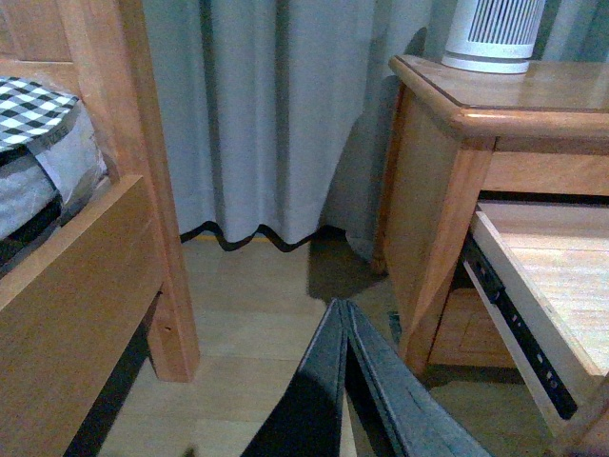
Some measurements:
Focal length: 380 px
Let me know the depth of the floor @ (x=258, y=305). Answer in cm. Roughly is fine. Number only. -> 83
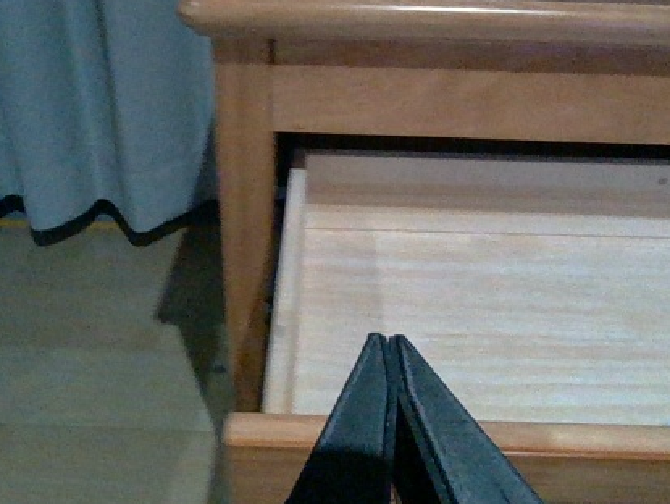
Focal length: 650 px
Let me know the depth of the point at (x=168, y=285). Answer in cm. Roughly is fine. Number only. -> 95
